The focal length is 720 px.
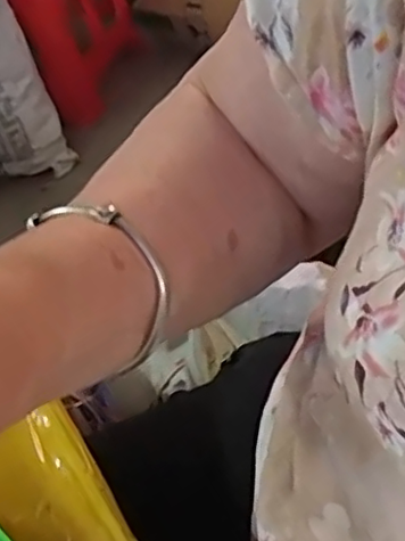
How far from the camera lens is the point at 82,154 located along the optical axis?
1.70 metres

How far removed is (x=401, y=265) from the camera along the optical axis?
218 mm

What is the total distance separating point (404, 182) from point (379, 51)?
0.152 feet

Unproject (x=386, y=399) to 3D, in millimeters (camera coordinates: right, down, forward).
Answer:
(57, 41, 223)

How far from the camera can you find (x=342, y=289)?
0.792ft

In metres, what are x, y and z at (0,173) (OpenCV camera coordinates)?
(-0.433, -0.204, 1.558)

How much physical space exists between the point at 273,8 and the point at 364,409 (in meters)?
0.15

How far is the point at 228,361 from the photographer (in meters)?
0.46

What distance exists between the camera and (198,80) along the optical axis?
0.35m

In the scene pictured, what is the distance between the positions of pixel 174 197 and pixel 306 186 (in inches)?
3.05

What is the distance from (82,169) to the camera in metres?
1.69

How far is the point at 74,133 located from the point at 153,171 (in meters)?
1.42

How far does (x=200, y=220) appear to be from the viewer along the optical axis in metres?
0.29

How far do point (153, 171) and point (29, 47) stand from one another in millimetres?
1396

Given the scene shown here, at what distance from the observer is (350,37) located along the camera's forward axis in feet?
0.80

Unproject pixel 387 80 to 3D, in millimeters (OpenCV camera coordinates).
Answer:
(60, -61, 241)

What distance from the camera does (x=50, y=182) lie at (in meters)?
1.63
